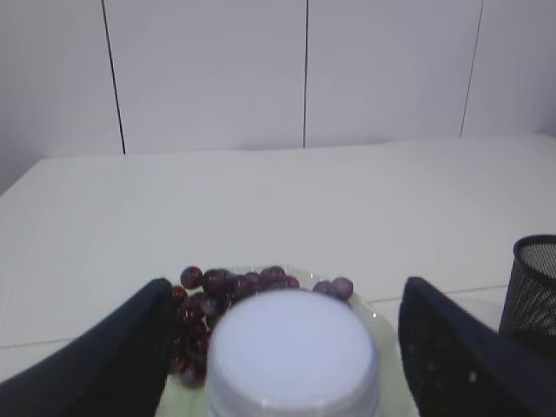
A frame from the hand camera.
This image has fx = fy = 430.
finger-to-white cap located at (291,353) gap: 3.3 centimetres
